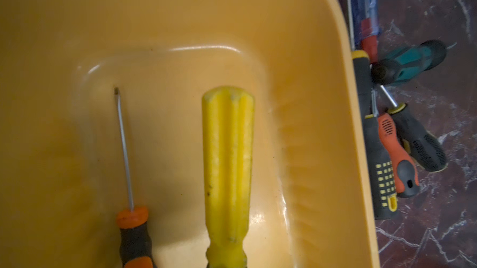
Reading the photo left to right like a line of English text, do you come to the orange-and-black screwdriver at pixel (135, 247) before or after the photo's centre?
Answer: Before
Suppose someone mistakenly exchanged the positions of the orange-and-black screwdriver at pixel (135, 247) and the yellow-handled screwdriver at pixel (227, 178). Would the yellow-handled screwdriver at pixel (227, 178) end up on the right or left of the orange-and-black screwdriver at pixel (135, 247) from this camera's view?
Answer: Left
